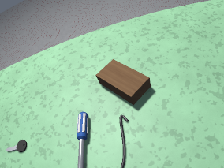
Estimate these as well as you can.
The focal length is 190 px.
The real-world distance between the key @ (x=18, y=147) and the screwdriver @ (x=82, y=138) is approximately 130 mm.
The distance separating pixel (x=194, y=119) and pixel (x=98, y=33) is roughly 301 mm.
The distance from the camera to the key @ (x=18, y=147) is 299 mm.
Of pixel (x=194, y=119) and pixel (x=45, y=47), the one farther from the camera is pixel (x=45, y=47).
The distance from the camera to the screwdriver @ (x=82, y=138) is 270 mm.
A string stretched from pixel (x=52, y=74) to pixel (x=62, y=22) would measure 2370 mm.
